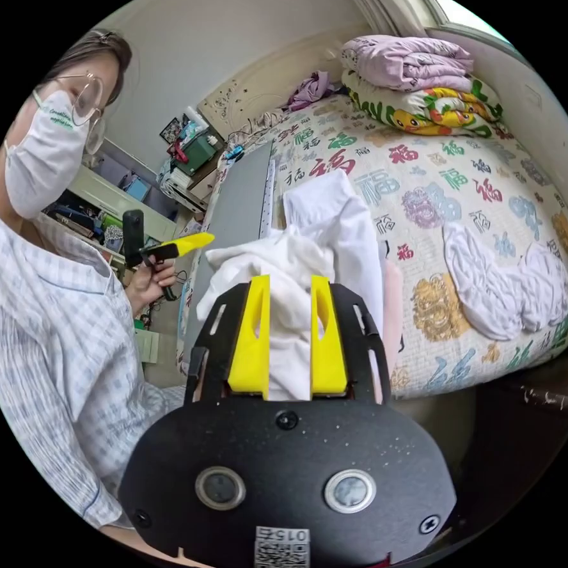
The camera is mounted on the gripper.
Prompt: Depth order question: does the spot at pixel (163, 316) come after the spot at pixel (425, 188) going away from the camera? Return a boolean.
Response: true

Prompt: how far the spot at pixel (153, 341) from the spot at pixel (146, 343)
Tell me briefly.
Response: Roughly 4.3 inches.

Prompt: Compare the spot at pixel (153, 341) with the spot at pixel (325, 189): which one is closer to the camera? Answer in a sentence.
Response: Pretty sure it's the spot at pixel (325, 189).

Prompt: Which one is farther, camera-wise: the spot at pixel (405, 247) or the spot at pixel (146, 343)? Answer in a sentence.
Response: The spot at pixel (146, 343) sits farther back.

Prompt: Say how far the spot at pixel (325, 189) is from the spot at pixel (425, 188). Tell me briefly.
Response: Looks like 12.2 inches.

